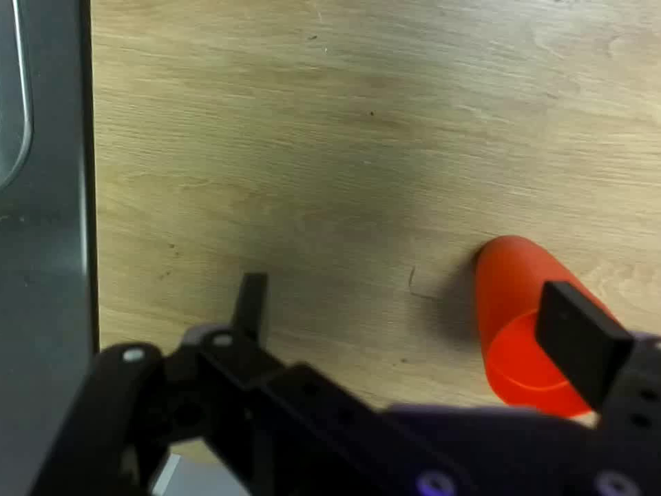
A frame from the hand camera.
If I'm looking through this camera, how far away is point x=341, y=67? Use cm. Answer: 36.8 centimeters
If I'm looking through this camera, how far away is point x=368, y=34? Use cm. Answer: 35.8 centimeters
If I'm looking through this camera, how far away is point x=100, y=302? Use cm. Answer: 47.4 centimeters
If I'm looking through this camera, how far away is point x=399, y=82? Use cm. Answer: 36.8 centimeters
If I'm looking through this camera, how far away is point x=275, y=389? Use cm. Answer: 9.1 centimeters
